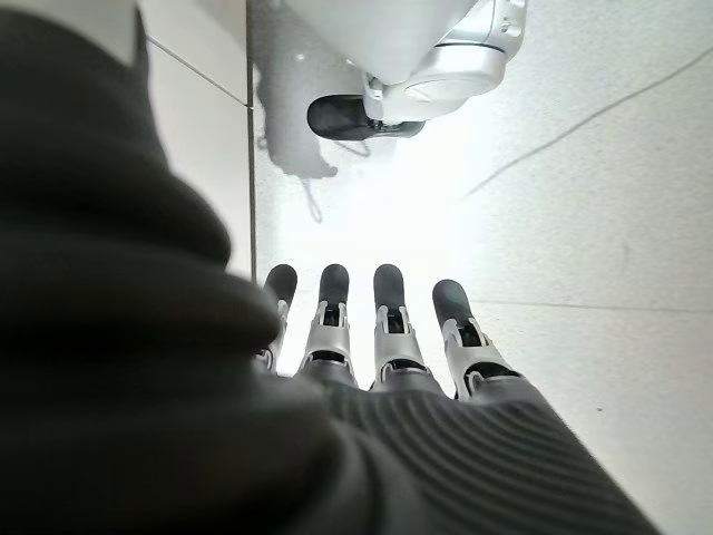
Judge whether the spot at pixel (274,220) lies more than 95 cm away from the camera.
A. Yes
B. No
B.
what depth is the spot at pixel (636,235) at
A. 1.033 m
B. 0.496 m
B.
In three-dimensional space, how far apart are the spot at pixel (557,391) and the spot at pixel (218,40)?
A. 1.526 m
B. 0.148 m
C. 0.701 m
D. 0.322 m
C.
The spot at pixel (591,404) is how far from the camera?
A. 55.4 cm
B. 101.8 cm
A.
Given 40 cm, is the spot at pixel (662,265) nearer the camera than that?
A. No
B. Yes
A.
